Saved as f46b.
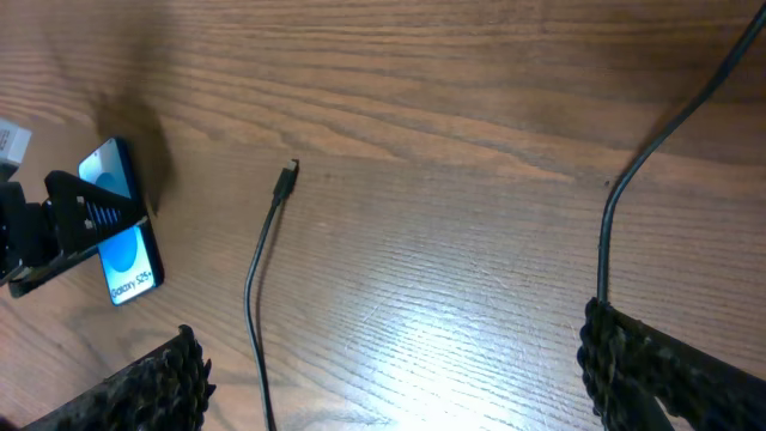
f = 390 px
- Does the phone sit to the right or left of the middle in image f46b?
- Left
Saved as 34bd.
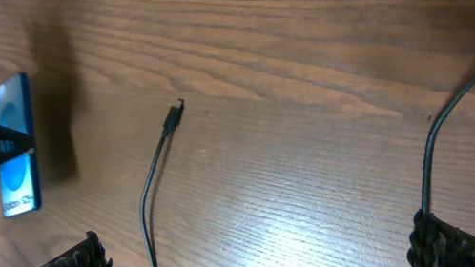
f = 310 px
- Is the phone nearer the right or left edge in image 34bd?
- Left
